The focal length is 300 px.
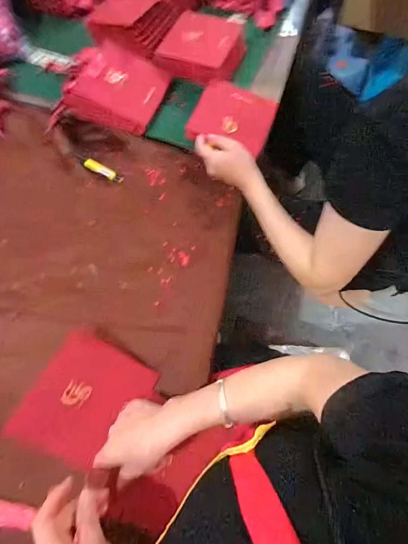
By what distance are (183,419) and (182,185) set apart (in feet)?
1.239

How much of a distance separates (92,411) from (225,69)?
638 mm

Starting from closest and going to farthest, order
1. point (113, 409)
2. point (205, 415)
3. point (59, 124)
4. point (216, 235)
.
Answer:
point (205, 415) → point (113, 409) → point (216, 235) → point (59, 124)

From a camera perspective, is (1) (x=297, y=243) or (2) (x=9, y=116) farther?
(2) (x=9, y=116)

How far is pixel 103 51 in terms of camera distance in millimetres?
547

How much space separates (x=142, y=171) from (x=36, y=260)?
239 millimetres

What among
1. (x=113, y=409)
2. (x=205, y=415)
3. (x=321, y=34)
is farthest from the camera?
(x=321, y=34)

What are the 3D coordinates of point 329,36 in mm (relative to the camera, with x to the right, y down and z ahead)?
(401, -755, 843)

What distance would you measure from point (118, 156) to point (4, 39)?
0.371 meters

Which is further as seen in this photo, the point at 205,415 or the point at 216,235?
the point at 216,235

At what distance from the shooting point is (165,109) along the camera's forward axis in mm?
557

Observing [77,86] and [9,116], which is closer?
[77,86]

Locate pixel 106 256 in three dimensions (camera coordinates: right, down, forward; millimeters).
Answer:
(-162, -31, 530)

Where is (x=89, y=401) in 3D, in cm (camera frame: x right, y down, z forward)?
(-15.2, 17.1, 45.2)

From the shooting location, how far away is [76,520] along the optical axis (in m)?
0.360

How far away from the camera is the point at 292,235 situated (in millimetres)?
484

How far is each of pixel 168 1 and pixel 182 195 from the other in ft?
1.365

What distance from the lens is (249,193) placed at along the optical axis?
506 mm

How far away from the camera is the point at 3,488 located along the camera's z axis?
1.465 ft

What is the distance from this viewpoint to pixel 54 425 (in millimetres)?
443

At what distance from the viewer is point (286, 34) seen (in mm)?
652

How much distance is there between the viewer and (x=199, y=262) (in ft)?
1.682

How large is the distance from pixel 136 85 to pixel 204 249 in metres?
0.356
